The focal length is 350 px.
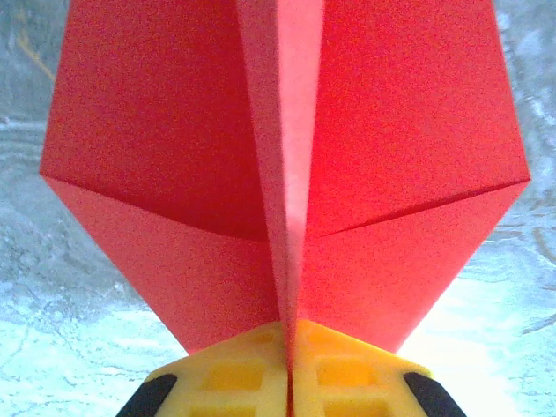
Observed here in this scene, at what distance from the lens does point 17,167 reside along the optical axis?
88 mm

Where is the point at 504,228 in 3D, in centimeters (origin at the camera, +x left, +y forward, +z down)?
(-8.7, 13.1, 0.8)

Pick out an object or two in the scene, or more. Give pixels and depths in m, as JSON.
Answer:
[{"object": "paper plane", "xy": [166, 166], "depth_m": 0.073}]

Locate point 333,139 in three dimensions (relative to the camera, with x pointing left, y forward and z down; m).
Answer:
(-0.012, 0.073, -0.014)

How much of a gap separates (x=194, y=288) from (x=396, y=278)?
0.050 meters

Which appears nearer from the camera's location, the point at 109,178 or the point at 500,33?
the point at 109,178

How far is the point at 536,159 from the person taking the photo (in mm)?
124

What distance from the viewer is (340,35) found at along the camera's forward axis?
2.68 inches

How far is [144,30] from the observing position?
0.069 metres

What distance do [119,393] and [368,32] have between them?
0.419 ft

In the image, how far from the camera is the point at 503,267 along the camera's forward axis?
0.136 metres

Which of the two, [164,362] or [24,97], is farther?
[164,362]

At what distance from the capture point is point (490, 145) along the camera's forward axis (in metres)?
0.078

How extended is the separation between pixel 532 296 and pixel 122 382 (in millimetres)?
165

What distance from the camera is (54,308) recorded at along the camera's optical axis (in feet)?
0.329

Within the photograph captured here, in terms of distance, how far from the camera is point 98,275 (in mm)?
101

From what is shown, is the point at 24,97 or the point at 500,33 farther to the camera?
the point at 500,33

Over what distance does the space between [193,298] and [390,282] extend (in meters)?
0.049
